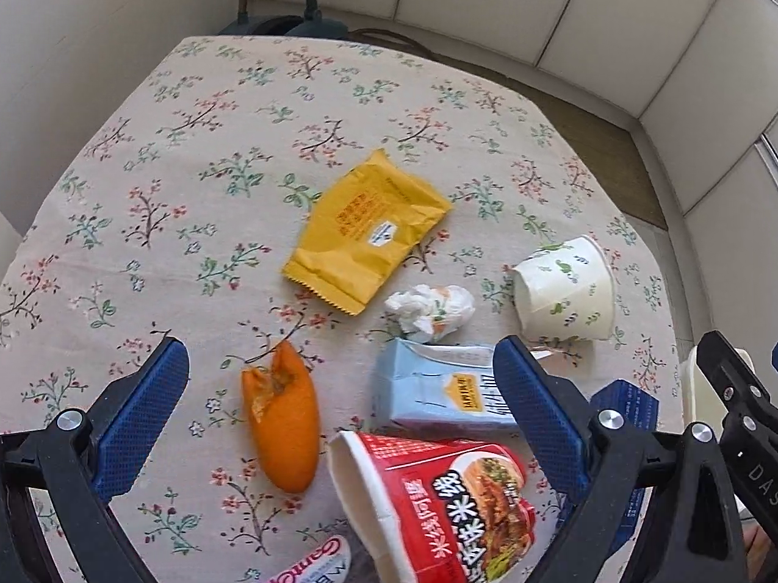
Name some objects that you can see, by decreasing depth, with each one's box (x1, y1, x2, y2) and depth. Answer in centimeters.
1. yellow snack packet: [283, 149, 452, 315], 26.6 cm
2. white paper cup: [512, 236, 614, 340], 23.1 cm
3. crumpled white tissue: [384, 284, 475, 343], 22.3 cm
4. light blue box: [373, 339, 518, 439], 18.8 cm
5. orange peel: [241, 340, 320, 494], 18.5 cm

